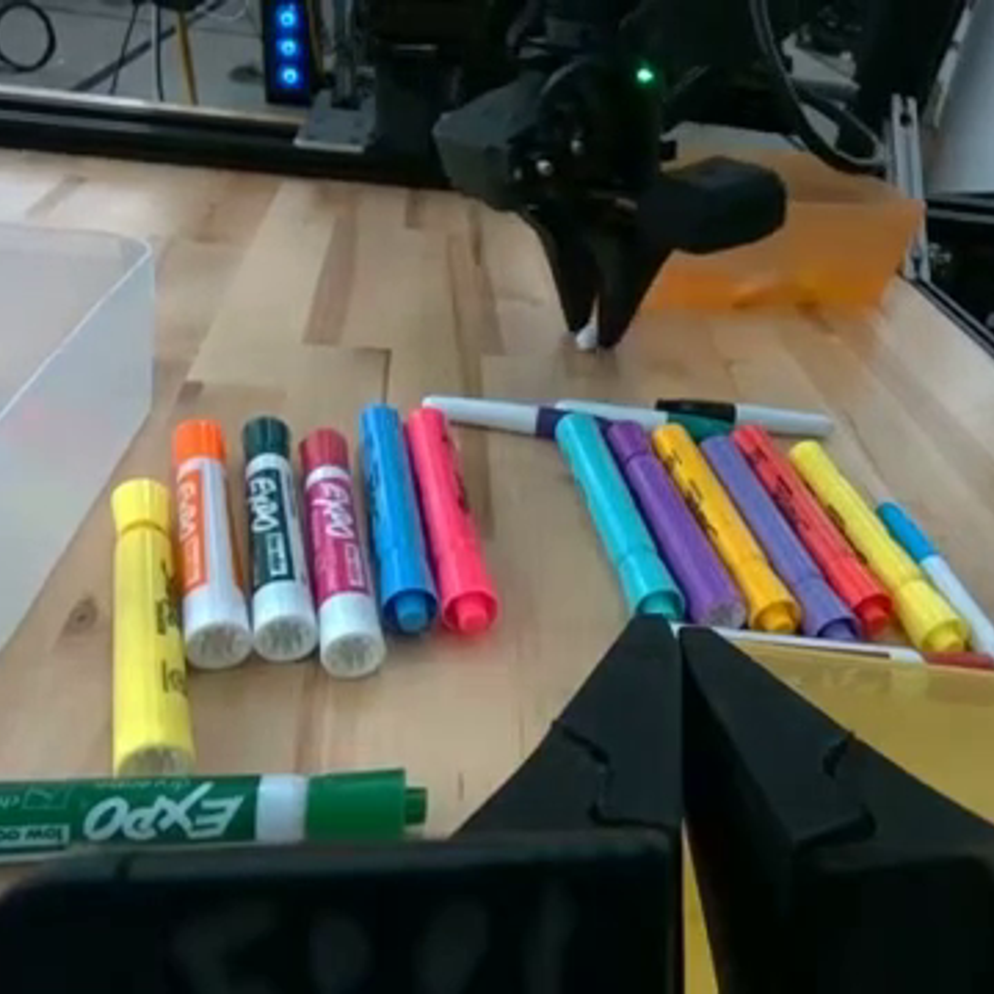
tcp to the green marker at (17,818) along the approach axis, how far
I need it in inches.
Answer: 2.6 inches ahead.
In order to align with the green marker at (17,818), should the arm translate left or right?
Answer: Left.
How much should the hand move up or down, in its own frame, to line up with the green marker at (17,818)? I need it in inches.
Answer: You'd move 3.1 inches down.
